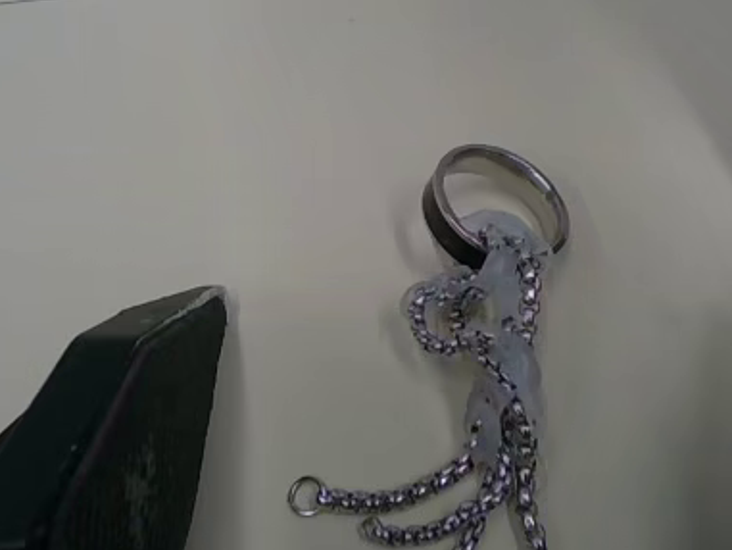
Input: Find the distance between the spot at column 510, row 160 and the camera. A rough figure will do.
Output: 0.12 m
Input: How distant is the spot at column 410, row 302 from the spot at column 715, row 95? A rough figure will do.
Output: 0.08 m
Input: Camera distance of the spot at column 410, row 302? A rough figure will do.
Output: 0.11 m
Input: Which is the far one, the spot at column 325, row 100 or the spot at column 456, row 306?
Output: the spot at column 325, row 100
